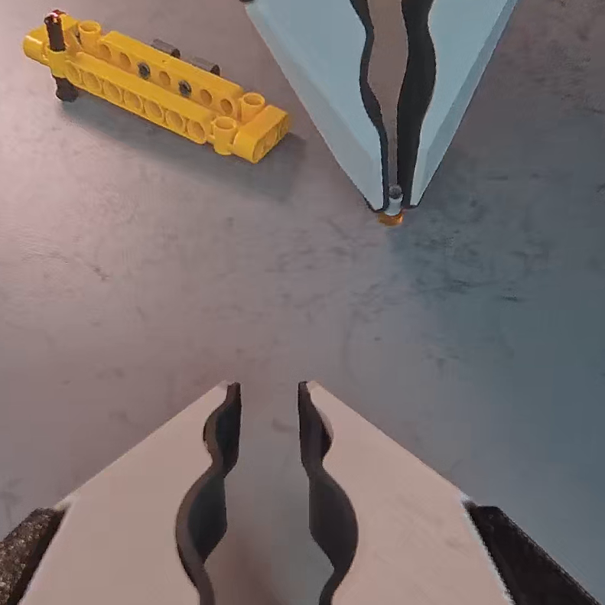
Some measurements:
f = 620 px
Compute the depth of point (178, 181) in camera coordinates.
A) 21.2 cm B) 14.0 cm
A
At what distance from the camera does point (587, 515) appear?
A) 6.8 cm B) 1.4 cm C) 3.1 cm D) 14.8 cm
D
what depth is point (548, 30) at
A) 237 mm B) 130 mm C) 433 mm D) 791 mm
A
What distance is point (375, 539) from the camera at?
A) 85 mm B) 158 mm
A
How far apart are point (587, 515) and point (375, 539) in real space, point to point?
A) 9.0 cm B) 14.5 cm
A
